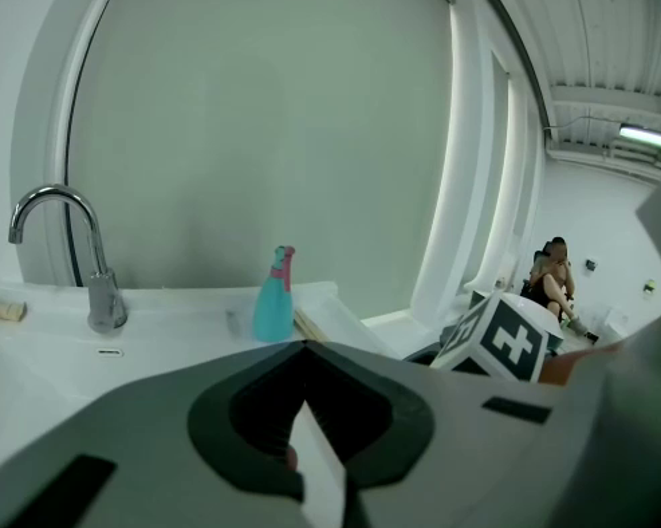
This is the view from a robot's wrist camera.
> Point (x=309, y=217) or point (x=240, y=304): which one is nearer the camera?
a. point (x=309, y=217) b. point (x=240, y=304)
b
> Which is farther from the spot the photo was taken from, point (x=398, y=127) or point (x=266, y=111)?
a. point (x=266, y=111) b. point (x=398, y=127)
b
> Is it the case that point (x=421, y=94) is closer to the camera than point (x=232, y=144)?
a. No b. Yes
a
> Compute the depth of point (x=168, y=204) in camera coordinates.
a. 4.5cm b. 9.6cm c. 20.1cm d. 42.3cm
d
